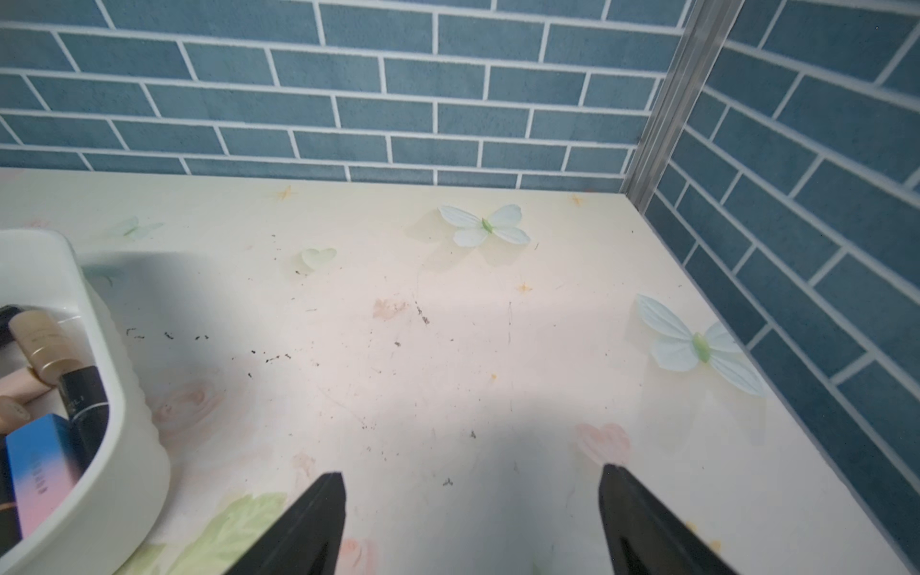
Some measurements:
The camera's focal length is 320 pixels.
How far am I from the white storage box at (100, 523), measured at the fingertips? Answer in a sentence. The Euclidean distance from the gripper fingertips to the white storage box is 6.7 inches.
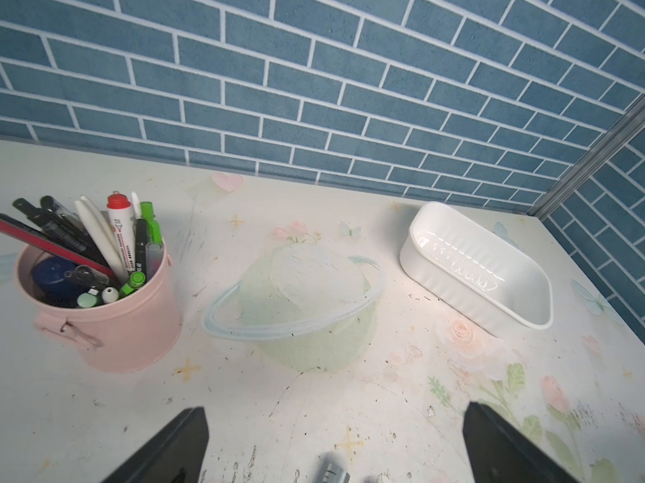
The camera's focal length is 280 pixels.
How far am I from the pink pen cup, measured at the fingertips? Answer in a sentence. The Euclidean distance from the gripper fingertips to the pink pen cup is 8.7 inches.
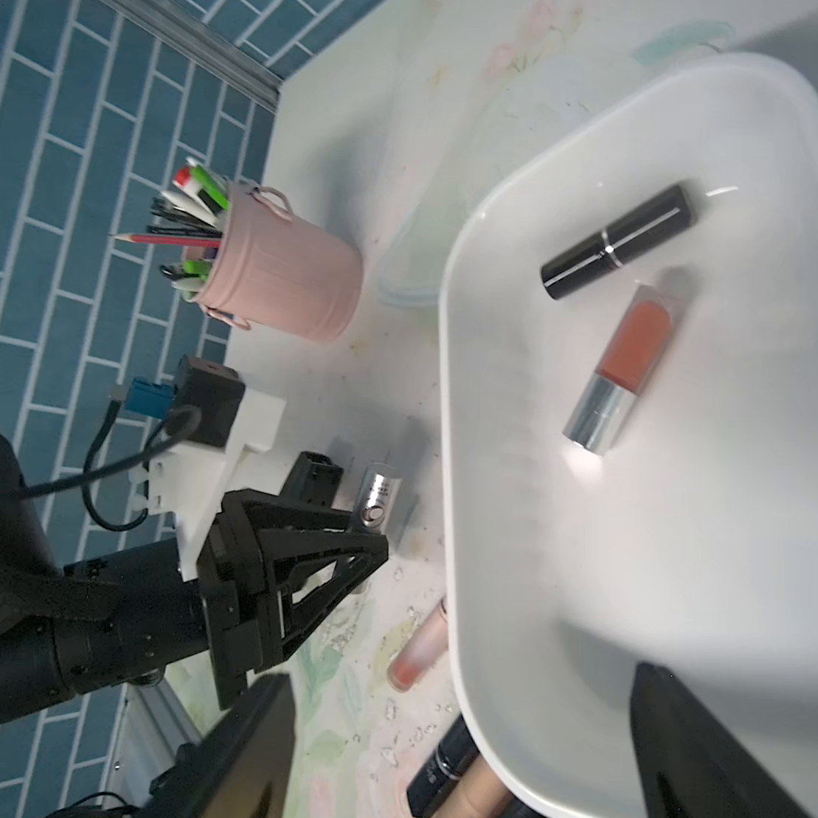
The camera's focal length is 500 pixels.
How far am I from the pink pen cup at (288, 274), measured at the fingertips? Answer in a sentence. The Euclidean distance from the gripper fingertips to the pink pen cup at (288, 274) is 14.1 inches.
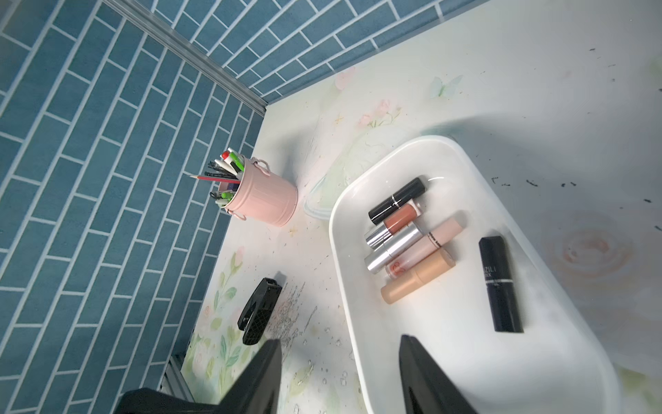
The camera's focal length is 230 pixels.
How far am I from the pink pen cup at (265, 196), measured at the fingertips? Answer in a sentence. The Euclidean distance from the gripper fingertips to the pink pen cup at (265, 196) is 13.9 inches.
